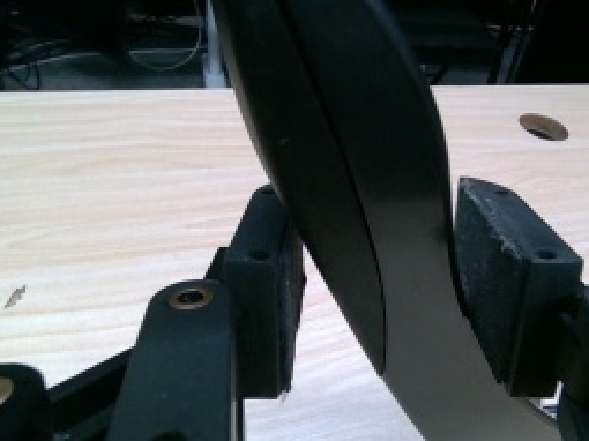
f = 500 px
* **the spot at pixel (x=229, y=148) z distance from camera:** 39.4 centimeters
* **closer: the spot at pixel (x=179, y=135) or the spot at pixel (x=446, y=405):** the spot at pixel (x=446, y=405)
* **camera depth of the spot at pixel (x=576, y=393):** 7.0 centimeters
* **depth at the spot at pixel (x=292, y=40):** 6.5 centimeters
